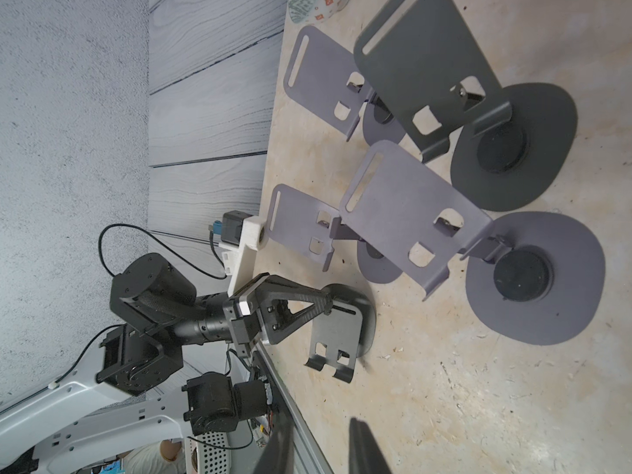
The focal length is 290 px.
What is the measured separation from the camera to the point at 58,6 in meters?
0.504

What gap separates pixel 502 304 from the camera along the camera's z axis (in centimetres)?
20.8

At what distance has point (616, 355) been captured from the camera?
0.155 metres

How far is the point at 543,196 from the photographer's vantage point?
0.193 m

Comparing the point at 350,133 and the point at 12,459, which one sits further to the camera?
the point at 12,459

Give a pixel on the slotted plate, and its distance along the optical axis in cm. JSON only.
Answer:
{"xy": [340, 333], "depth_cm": 33.0}

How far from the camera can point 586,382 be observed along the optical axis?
164mm

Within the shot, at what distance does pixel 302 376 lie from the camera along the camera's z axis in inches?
17.87

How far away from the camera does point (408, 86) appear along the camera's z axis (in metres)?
0.178

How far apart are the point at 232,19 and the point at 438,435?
722mm

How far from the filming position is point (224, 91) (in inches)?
25.09

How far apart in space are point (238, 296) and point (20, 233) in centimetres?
51.6

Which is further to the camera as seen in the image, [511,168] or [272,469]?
[511,168]

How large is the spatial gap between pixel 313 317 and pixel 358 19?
34.3 cm

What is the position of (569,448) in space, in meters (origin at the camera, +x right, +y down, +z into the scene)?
(0.156, 0.121, 0.167)

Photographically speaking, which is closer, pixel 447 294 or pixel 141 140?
pixel 447 294

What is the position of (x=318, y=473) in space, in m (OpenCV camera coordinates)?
(0.004, 0.315, 0.392)

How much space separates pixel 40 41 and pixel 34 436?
548 mm
